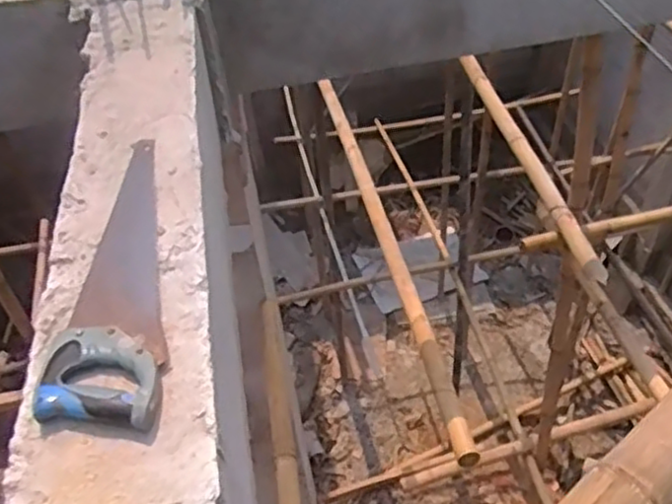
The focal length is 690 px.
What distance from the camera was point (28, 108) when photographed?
161.3 cm

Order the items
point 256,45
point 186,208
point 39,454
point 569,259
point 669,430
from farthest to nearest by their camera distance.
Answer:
point 569,259, point 256,45, point 186,208, point 39,454, point 669,430

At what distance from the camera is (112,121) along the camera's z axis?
1.17m

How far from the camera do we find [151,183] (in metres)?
1.04

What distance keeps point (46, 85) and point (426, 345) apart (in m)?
1.26

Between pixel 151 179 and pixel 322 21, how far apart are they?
0.81 metres

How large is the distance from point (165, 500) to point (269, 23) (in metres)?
1.23

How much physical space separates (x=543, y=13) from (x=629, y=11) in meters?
0.28

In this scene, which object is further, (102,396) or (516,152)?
(516,152)

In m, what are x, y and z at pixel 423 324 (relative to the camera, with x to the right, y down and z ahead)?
(0.282, 0.233, 2.195)

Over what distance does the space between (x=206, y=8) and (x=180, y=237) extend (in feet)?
2.34

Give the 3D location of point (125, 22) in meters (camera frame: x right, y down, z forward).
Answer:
(-0.406, -0.448, 1.386)

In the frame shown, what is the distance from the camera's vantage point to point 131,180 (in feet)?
3.45

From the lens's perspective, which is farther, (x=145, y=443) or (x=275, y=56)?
(x=275, y=56)

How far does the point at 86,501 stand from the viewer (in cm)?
70.8

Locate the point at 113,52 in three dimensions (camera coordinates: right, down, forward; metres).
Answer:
(-0.408, -0.370, 1.321)

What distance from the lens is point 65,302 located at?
0.90 meters

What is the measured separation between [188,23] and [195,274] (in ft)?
2.29

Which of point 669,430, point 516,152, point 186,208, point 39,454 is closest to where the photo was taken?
point 669,430

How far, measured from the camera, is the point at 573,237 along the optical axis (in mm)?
2243

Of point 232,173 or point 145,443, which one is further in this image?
point 232,173

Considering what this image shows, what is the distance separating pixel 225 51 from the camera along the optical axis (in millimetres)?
1696

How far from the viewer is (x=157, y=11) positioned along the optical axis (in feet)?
4.68
